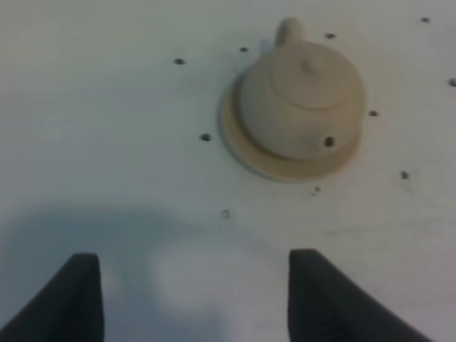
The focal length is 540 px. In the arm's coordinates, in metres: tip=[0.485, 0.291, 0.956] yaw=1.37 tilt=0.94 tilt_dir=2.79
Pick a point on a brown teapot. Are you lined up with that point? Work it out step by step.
Brown teapot: at (298, 107)
Going straight down, the gripper lands: below the picture
Gap right in the picture ≈ 0.110 m
Gap up in the picture ≈ 0.154 m
Picture right, in the arm's axes = (cos(yaw), sin(yaw)) = (cos(1.37), sin(1.37)) = (0.199, 0.980)
Picture up, in the arm's axes = (-sin(yaw), cos(yaw)) = (-0.980, 0.199)
Move = gap right * picture right + gap up * picture up = 0.110 * (0.199, 0.980) + 0.154 * (-0.980, 0.199) = (-0.129, 0.138) m
Target = tip + move = (0.485, 0.291) + (-0.129, 0.138) = (0.356, 0.429) m
Distance to move = sqrt((-0.129)^2 + 0.138^2) = 0.189 m
Lined up (within 0.02 m)? 0.189 >= 0.02, so no
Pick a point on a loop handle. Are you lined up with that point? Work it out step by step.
Loop handle: at (289, 29)
Going straight down, the gripper lands: below the picture
Gap right in the picture ≈ 0.117 m
Gap up in the picture ≈ 0.230 m
Picture right, in the arm's axes = (cos(yaw), sin(yaw)) = (cos(1.37), sin(1.37)) = (0.199, 0.980)
Picture up, in the arm's axes = (-sin(yaw), cos(yaw)) = (-0.980, 0.199)
Move = gap right * picture right + gap up * picture up = 0.117 * (0.199, 0.980) + 0.230 * (-0.980, 0.199) = (-0.202, 0.160) m
Target = tip + move = (0.485, 0.291) + (-0.202, 0.160) = (0.283, 0.451) m
Distance to move = sqrt((-0.202)^2 + 0.160^2) = 0.258 m
Lined up (within 0.02 m)? 0.258 >= 0.02, so no
